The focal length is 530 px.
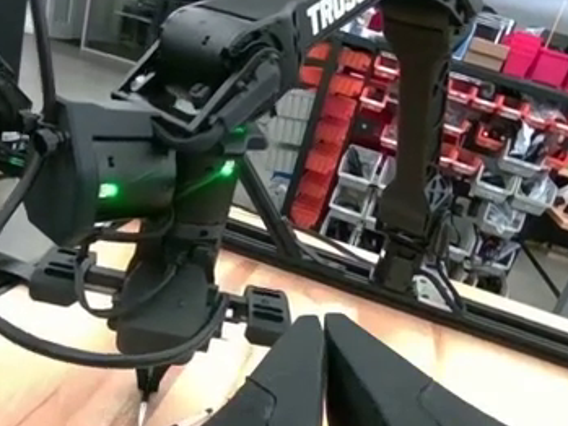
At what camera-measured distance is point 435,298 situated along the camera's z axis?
2.239 feet

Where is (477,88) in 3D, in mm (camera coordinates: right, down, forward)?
(734, -471, 2055)

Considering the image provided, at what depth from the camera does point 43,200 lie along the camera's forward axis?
0.883 ft

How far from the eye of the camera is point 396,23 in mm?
478

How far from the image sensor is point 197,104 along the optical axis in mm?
297

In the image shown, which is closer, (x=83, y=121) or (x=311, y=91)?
(x=83, y=121)

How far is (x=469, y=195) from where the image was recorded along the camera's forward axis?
2.172 meters

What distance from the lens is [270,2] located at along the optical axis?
341 mm

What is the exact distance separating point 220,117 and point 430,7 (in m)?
0.250

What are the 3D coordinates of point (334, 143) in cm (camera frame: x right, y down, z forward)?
(23.4, -32.2, 251.4)

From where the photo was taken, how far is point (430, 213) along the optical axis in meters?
0.629

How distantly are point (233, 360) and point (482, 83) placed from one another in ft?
6.163

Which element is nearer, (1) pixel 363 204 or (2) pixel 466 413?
(2) pixel 466 413

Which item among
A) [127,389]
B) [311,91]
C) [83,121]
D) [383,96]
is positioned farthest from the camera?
[311,91]

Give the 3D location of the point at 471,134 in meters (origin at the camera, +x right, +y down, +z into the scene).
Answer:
(0.730, -0.307, 2.108)

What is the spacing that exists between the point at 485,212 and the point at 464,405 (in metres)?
2.206

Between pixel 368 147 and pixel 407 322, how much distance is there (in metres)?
1.772

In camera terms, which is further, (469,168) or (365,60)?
(365,60)

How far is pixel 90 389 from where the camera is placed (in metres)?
0.386

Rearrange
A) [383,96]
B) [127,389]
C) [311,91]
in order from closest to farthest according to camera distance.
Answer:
[127,389], [383,96], [311,91]

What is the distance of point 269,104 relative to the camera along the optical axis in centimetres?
32.5

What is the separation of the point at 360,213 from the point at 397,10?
177.8 cm

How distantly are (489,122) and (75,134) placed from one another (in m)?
2.052
